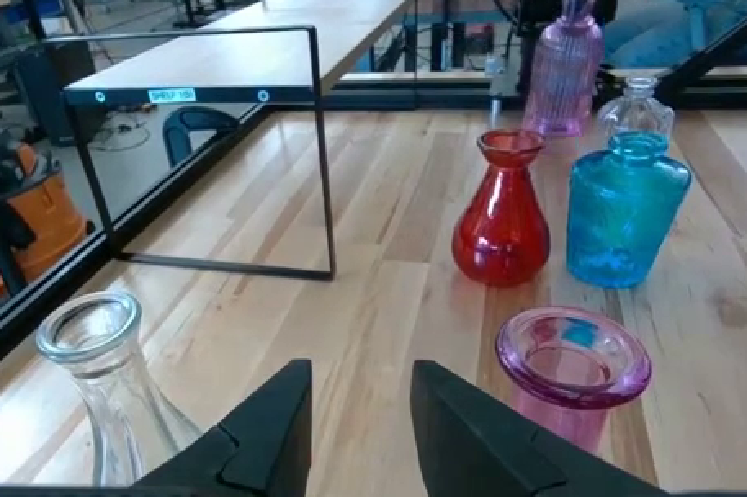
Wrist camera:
In which direction, leftward or rightward from the camera, would a sideways sweep of the red vase at column 500, row 241 bring it into contact with the blue vase at column 631, row 182?
Answer: Rightward
If the red vase at column 500, row 241 is ranked as more distant from the camera than the ribbed pink vase at column 572, row 358, is that ranking wrong or correct?
Answer: Correct
In 'the blue vase at column 631, row 182 is ___ the camera than the ribbed pink vase at column 572, row 358', which phrase, farther from or closer to, would make the sentence wrong?
Answer: Closer to
Should a gripper that must stay clear of the red vase at column 500, row 241 avoid moving left from the blue vase at column 631, row 182, as seen by the camera?
Answer: Yes
